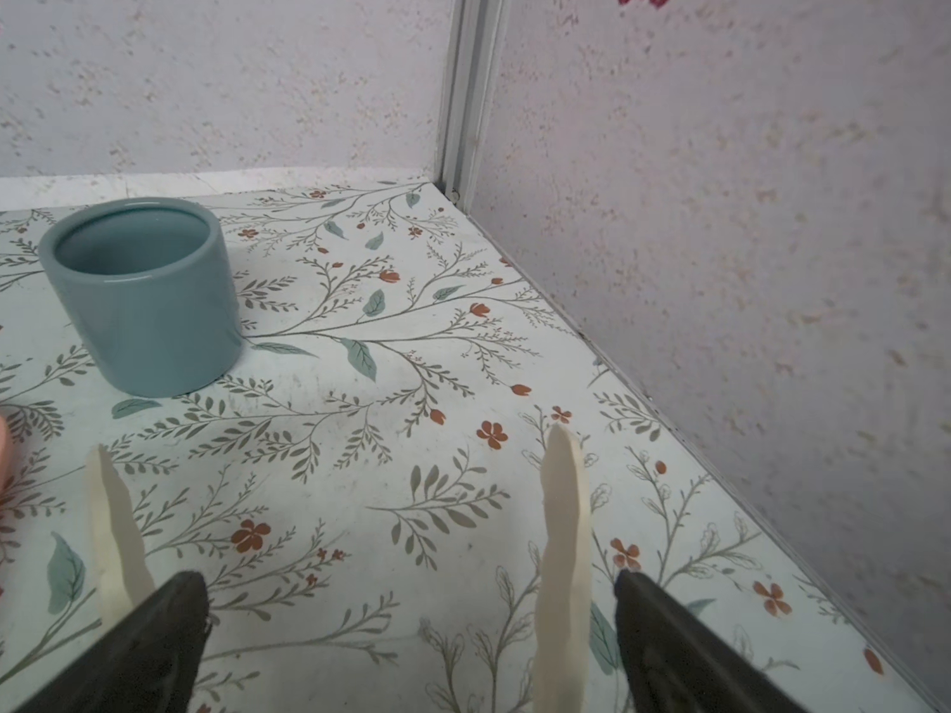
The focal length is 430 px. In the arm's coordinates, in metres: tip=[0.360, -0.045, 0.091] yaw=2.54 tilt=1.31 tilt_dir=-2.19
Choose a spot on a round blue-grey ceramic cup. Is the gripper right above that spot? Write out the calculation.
Round blue-grey ceramic cup: pixel (142, 293)
Where the gripper would land: (395, 696)
Offset right in the picture ≈ -0.114 m
Offset up in the picture ≈ 0.117 m
Picture right, in the arm's axes = (cos(yaw), sin(yaw)) = (cos(2.54), sin(2.54)) = (-0.824, 0.566)
Picture up, in the arm's axes = (-sin(yaw), cos(yaw)) = (-0.566, -0.824)
Move = offset right * picture right + offset up * picture up = -0.114 * (-0.824, 0.566) + 0.117 * (-0.566, -0.824) = (0.028, -0.161) m
Goal = tip + move = (0.360, -0.045) + (0.028, -0.161) = (0.388, -0.206) m
Length of the move = sqrt(0.028^2 + (-0.161)^2) = 0.163 m
Lined up (within 0.02 m)? 0.163 >= 0.02, so no
